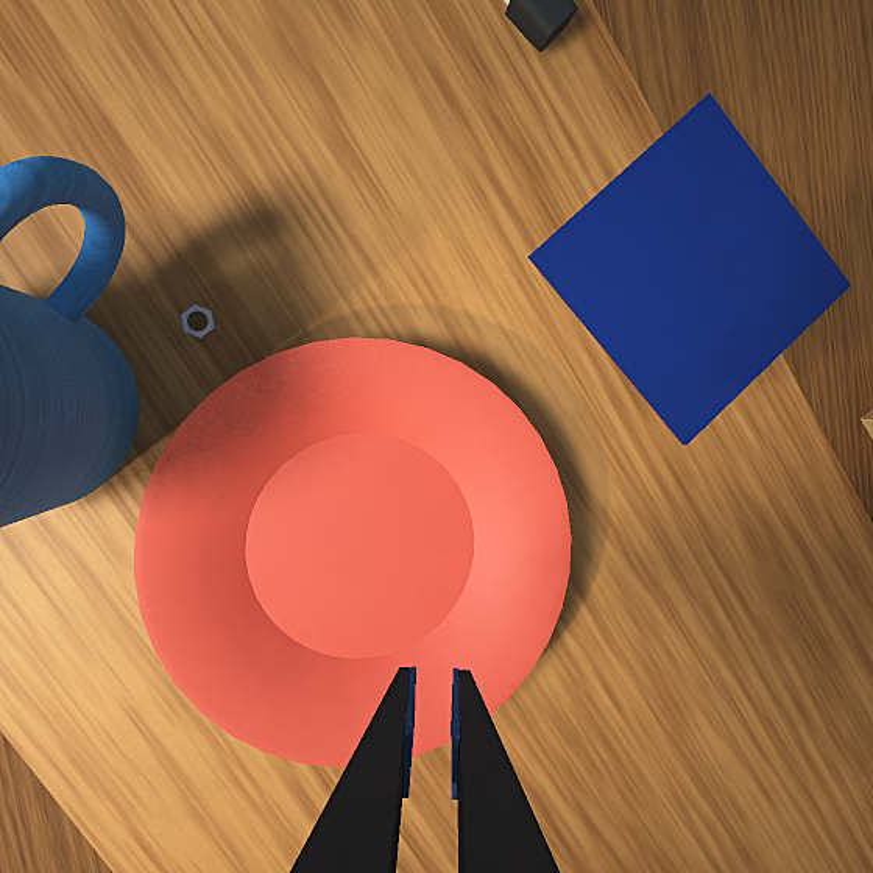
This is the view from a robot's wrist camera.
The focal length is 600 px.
**The nut and the tile at (691,270), which one is more close to the robot fingers? Answer in a sentence.**
Pretty sure it's the nut.

**The surface at (783,727) and the plate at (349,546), which one is more close to the robot fingers? Answer in a sentence.**
Pretty sure it's the plate.

**Guess how far the surface at (282,820) is from the lens. Tell me briefly.**
21.5 cm.

**Along the gripper's pointing direction, how far is the fingertip plane from the surface at (602,317)? Tell me briefly.**
Looks like 11.8 cm.

**The surface at (282,820), relative to the gripper: left side or right side? Answer in a sentence.**
That's left.

**Looking at the image, is the surface at (602,317) situated on the gripper's left or right? Answer in a sentence.**
I'm going with right.

**Teleop question: on the wrist feed, do I drive up or down to aim at the surface at (602,317)? Tell me briefly.**
In the picture, up.

